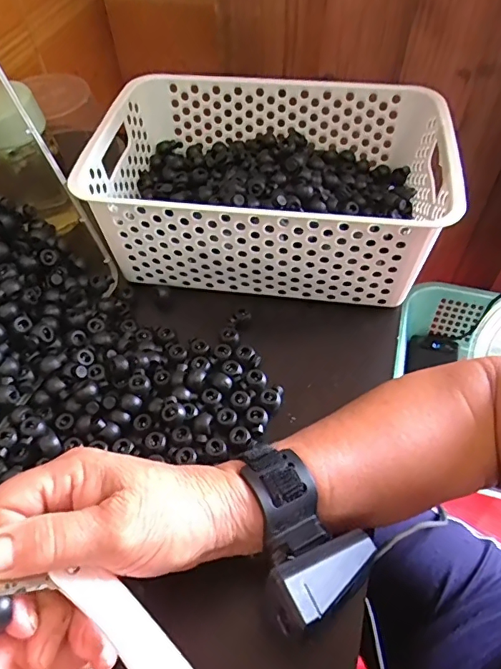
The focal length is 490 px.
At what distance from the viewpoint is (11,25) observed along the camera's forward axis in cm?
60.0

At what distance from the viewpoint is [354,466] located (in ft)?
0.934

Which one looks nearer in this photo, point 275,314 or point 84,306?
point 84,306

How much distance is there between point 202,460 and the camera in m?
0.352

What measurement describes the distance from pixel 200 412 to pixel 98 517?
0.534 feet

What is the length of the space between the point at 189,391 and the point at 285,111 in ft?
1.035

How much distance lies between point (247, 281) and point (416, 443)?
0.209 metres

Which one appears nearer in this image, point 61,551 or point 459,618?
point 61,551

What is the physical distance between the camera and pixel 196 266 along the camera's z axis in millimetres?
429

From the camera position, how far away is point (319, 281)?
0.425 m

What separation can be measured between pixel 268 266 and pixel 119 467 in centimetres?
22.9

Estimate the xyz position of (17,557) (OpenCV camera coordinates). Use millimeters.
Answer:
(-100, 96, 208)

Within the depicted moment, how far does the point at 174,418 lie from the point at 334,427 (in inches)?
4.91

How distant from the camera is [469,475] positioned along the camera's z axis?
31.7 cm

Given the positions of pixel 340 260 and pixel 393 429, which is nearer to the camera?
pixel 393 429

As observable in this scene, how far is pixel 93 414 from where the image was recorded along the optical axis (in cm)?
37.0

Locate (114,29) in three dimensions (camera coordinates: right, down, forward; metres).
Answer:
(-0.223, -0.499, 0.794)

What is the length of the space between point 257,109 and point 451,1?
0.251 meters

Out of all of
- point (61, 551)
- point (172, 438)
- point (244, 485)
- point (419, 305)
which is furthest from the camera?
point (419, 305)

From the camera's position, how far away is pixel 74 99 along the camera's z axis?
54.4cm

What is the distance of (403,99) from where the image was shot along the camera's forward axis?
18.86 inches

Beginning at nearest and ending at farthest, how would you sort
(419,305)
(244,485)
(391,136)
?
1. (244,485)
2. (391,136)
3. (419,305)

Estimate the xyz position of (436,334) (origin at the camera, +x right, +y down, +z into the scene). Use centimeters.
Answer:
(29.3, -0.1, 76.2)
